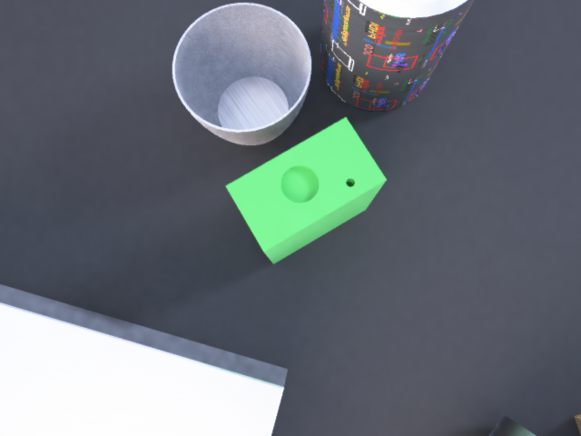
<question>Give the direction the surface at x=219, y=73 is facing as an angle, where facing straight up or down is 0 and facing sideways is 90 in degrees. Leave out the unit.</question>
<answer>72</answer>
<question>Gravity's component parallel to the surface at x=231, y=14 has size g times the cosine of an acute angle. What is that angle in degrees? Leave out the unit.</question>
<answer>4</answer>
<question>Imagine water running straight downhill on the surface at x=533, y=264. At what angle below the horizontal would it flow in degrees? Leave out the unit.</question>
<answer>0</answer>
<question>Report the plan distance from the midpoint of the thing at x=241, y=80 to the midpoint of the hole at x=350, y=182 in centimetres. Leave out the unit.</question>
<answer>8.8</answer>
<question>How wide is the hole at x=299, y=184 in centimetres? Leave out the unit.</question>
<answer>1.8</answer>
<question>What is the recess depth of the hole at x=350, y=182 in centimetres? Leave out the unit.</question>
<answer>0.7</answer>
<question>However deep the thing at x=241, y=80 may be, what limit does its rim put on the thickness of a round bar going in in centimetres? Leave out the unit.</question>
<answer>7.2</answer>
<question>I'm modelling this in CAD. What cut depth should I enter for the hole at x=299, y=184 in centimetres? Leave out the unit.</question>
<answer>0.3</answer>
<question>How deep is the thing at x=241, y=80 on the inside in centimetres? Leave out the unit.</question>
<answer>5.8</answer>
